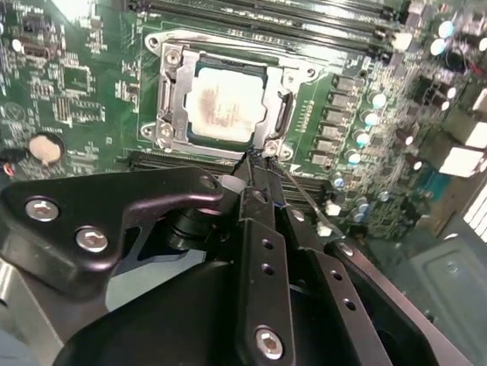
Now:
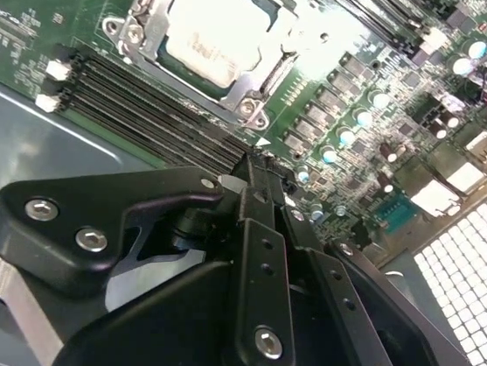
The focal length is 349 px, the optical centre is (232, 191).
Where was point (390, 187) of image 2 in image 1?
[419, 164]
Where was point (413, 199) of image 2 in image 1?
[441, 168]
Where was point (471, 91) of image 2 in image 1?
[455, 63]
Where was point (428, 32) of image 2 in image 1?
[395, 37]
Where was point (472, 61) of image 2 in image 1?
[445, 39]
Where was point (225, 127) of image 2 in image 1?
hidden
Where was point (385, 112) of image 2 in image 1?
[387, 105]
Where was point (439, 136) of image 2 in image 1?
[443, 108]
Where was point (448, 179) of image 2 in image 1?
[466, 142]
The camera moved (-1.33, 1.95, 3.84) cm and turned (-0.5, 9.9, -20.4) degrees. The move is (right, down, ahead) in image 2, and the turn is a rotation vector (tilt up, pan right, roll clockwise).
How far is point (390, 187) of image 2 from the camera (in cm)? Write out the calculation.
Match in image 1: (419, 164)
Lens distortion: small
Without the rotation = (419, 164) rotated by (0.5, -9.9, 20.4) degrees = (347, 215)
Disparity in x = 347 - 390 = -43 px
Pixels from centre = 347 - 232 = 115 px
Depth = (focal length * move right - pixels from centre * move ahead) / disparity = (349 * (-1.33) - 115 * 3.84) / (-43) = (-464.17 - 441.6) / (-43) = -905.77 / (-43) = 21.1 cm
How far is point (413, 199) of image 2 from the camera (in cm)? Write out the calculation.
Match in image 1: (441, 168)
Lens distortion: small
Without the rotation = (441, 168) rotated by (0.5, -9.9, 20.4) degrees = (363, 225)
Disparity in x = 363 - 413 = -50 px
Pixels from centre = 363 - 232 = 131 px
Depth = (focal length * move right - pixels from centre * move ahead) / disparity = (349 * (-1.33) - 131 * 3.84) / (-50) = (-464.17 - 503.04) / (-50) = -967.21 / (-50) = 19.3 cm
